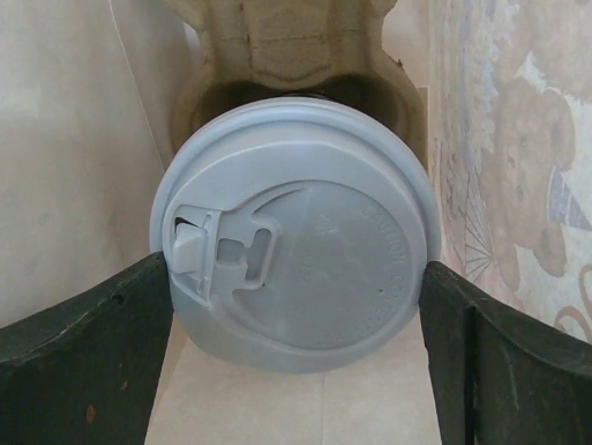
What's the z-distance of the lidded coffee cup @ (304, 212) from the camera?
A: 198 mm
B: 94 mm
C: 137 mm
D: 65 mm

C

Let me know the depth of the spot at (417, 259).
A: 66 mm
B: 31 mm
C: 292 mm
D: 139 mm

D

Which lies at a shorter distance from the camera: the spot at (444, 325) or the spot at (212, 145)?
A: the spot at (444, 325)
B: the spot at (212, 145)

A

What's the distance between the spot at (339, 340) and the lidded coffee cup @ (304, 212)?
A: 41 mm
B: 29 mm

A

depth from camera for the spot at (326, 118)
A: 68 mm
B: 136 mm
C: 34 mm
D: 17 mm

B

